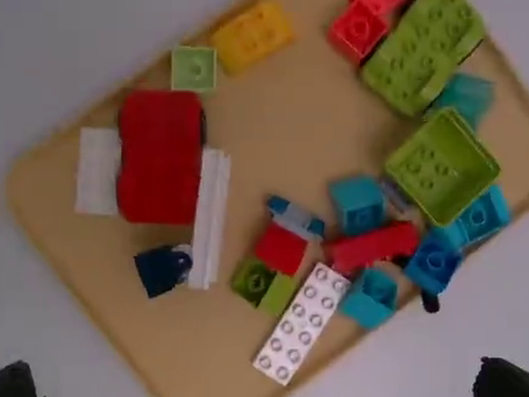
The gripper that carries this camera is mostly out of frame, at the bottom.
Question: How close are the fingertips to the rectangular wood-look tray located at (194,384), distance-wise? Use m.
Answer: 0.284 metres

